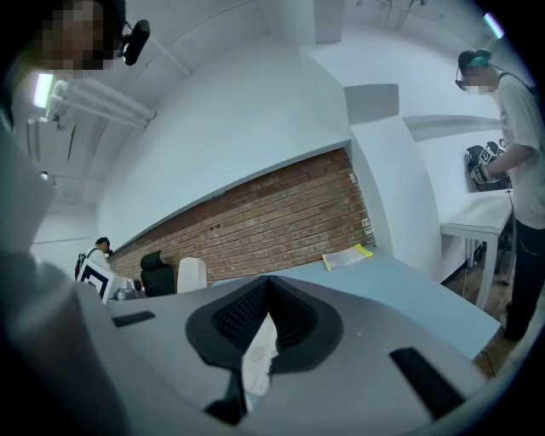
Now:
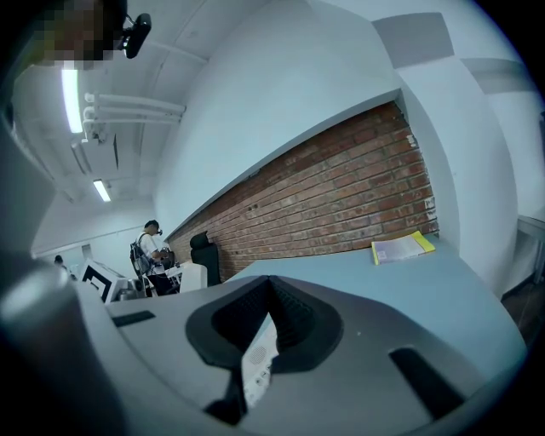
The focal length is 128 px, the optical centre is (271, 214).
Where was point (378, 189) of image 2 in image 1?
[325, 214]
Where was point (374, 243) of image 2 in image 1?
[324, 255]
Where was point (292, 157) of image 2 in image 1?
[257, 184]
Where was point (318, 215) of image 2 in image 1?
[278, 235]
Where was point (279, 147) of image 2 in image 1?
[248, 175]
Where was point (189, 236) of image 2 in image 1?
[137, 255]
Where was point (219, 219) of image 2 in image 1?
[175, 238]
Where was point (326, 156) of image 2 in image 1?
[286, 186]
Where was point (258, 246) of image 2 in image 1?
[219, 266]
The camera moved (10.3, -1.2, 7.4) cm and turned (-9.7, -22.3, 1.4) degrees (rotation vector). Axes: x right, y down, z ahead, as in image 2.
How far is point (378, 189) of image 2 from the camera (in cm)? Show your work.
In image 1: (325, 214)
Lens distortion: too large to triangulate
Depth by eye ≈ 51.8 cm
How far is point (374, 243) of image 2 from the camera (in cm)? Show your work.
In image 1: (324, 255)
Lens distortion: too large to triangulate
Depth by eye ≈ 55.5 cm
